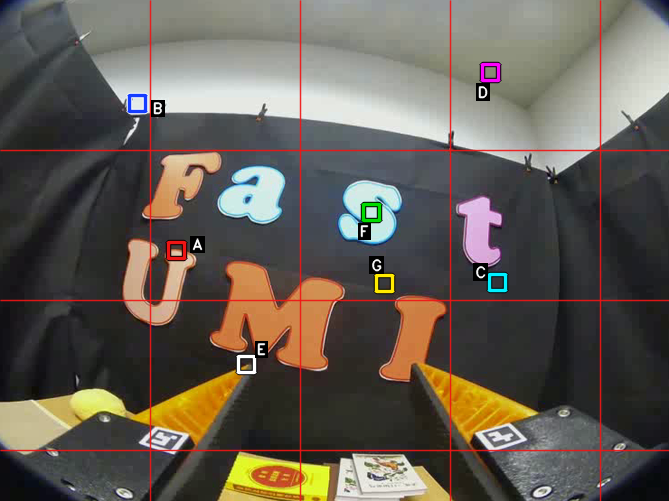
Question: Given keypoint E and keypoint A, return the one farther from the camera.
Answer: keypoint A

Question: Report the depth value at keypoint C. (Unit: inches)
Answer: 36.5

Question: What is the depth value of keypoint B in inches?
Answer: 53.8

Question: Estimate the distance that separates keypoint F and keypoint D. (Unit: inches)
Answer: 69.6

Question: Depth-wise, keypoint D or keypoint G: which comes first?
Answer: keypoint G

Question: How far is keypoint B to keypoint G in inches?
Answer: 75.6

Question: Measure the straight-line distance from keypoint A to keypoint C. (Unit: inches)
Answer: 45.2

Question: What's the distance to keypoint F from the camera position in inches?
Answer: 39.8

